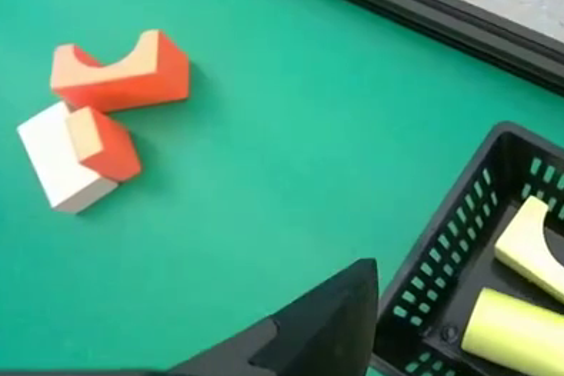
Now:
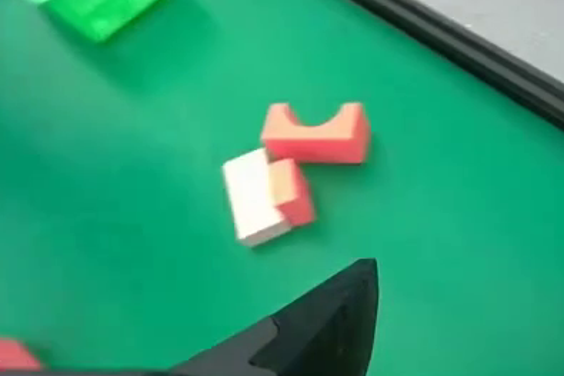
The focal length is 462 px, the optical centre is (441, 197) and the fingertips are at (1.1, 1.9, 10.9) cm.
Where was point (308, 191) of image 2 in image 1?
[127, 139]
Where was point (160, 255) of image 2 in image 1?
out of view
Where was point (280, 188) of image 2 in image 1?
[81, 141]
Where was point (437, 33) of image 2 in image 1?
out of view
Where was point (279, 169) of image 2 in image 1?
[76, 120]
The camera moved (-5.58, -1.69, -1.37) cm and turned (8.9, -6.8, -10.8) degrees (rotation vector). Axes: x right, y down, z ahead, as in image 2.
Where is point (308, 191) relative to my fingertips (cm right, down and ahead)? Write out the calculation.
Match in image 1: (127, 139)
Lens distortion: small
With the camera's turn undone = (127, 139) rotated by (-8.9, 6.8, 10.8) degrees = (214, 164)
Disparity in x = 214 - 308 = -94 px
Pixels from centre = 214 - 441 = -227 px
Depth = (focal length * move right - pixels from centre * move ahead) / disparity = (462 * (-5.58) - (-227) * (-1.37)) / (-94) = (-2577.96 - 310.99) / (-94) = -2888.95 / (-94) = 30.7 cm
Right of the camera = (x - centre x) * depth / focal length = (308 - 441) * 30.7 / 462 = -8.8 cm
Down from the camera = (y - centre y) * depth / focal length = (191 - 197) * 30.7 / 462 = -0.4 cm
Offset = (right, down, depth) - fingertips = (-8.8, -0.4, 30.7) - (1.1, 1.9, 10.9) = (-9.9, -2.3, 19.8) cm
If I closed now, would that point be between the fingertips? no
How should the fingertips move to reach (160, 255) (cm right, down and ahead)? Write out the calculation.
Match in image 1: out of view, so can't triangulate
Estimated depth ~ 29.6 cm
Right of the camera ~ -18.2 cm
Down from the camera ~ 3.7 cm
Offset = (right, down, depth) - fingertips = (-18.2, 3.7, 29.6) - (1.1, 1.9, 10.9) = (-19.3, 1.8, 18.7) cm
If I closed now, would that point be between the fingertips? no
